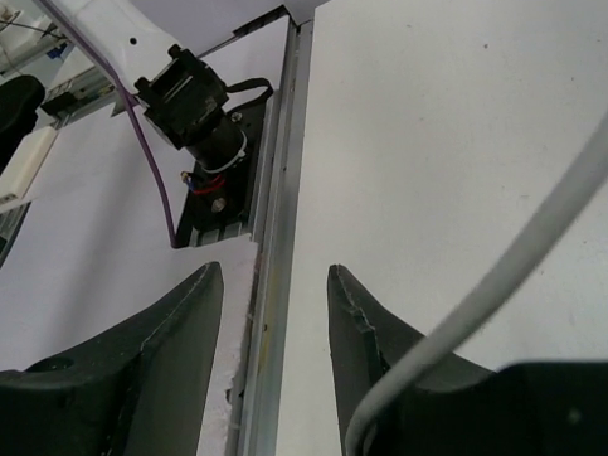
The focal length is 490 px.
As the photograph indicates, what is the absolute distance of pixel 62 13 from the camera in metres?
0.437

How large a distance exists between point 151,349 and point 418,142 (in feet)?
1.363

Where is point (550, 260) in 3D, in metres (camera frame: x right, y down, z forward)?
(0.168, 0.022, 0.337)

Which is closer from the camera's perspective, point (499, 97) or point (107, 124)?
point (499, 97)

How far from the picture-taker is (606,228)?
0.330m

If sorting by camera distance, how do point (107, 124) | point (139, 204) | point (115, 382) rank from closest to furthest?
point (115, 382)
point (139, 204)
point (107, 124)

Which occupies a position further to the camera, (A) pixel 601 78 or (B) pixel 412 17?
(B) pixel 412 17

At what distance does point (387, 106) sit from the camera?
516 mm

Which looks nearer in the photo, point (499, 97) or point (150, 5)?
point (499, 97)

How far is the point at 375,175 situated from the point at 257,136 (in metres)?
0.193

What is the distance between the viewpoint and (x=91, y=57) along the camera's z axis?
1.563ft

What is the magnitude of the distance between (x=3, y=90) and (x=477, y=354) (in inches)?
71.06

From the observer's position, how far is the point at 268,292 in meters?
0.451

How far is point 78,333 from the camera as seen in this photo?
0.557 meters

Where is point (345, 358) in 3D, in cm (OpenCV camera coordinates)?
(0.8, 2.6, 9.9)

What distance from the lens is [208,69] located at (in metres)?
0.504

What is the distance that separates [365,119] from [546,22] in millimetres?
194

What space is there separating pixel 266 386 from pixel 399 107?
11.88 inches

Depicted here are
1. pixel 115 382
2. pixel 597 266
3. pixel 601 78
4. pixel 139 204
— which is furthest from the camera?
pixel 139 204

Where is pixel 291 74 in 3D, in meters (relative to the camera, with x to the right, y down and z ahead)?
(-0.017, -0.209, 0.669)

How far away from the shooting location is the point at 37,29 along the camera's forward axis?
4.068 feet

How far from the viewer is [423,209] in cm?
41.5

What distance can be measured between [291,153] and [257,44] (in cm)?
27.1
